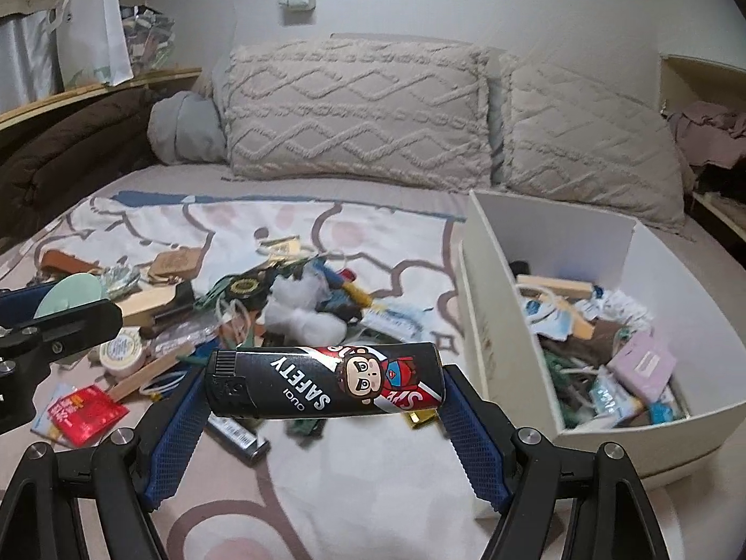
To slide the matt white cardboard box at <574, 242> away from the centre of the photo, which side of it should I push, right or left?
(A) left
(B) right

(A)

Suppose the planner flips the frame vertically. Which side, left or right, holds the matt white cardboard box at <574, 242>?
(A) left
(B) right

(B)

